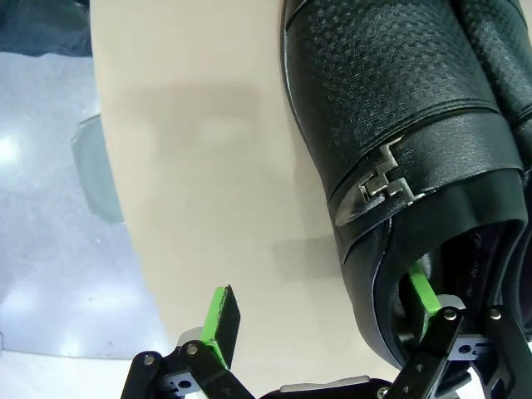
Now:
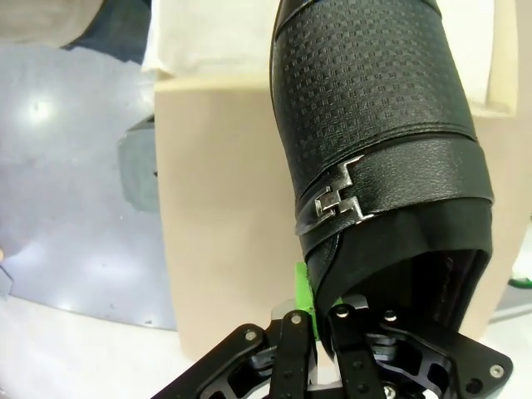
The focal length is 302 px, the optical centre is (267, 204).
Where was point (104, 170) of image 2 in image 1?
[69, 190]
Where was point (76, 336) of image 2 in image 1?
[81, 381]
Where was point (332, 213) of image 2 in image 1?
moved
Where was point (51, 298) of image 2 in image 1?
[46, 346]
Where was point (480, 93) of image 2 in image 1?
out of view
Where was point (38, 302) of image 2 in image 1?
[33, 352]
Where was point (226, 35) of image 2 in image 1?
out of view
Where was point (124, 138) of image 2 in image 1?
[78, 132]
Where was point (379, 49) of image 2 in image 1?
moved
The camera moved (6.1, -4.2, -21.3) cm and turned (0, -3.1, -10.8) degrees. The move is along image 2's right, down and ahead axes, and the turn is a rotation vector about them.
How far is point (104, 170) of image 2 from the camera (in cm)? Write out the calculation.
In image 1: (69, 190)
Lens distortion: too large to triangulate
Estimated depth ~ 130.8 cm
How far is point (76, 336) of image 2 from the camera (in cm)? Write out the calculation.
In image 1: (81, 381)
Lens distortion: too large to triangulate
Estimated depth ~ 172.2 cm
